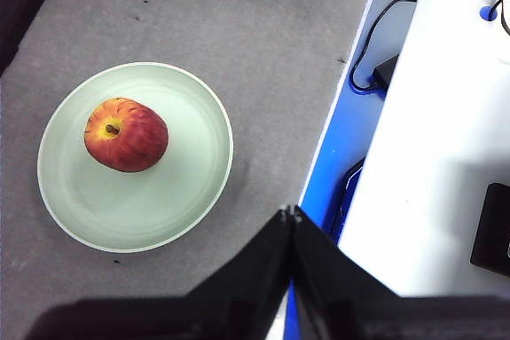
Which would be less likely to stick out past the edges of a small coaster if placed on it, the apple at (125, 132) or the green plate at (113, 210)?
The apple
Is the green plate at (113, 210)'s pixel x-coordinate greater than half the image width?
No
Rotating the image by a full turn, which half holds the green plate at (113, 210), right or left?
Left
